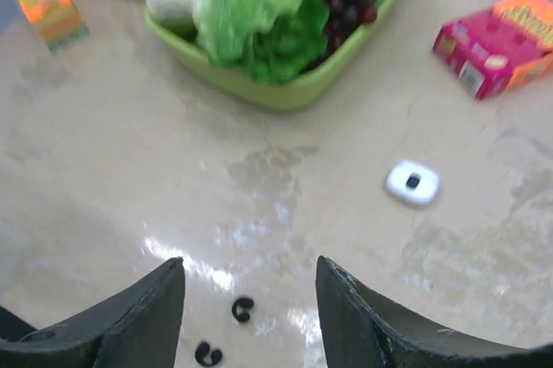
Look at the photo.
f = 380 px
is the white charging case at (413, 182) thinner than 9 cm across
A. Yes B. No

A.

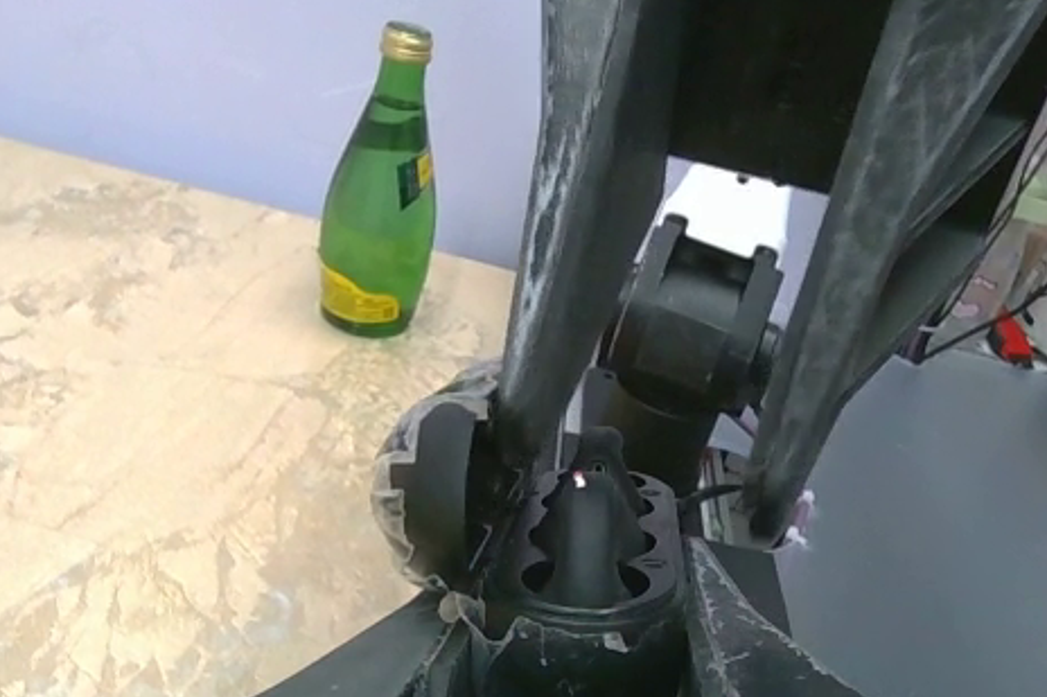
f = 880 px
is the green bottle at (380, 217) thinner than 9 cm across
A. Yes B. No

A.

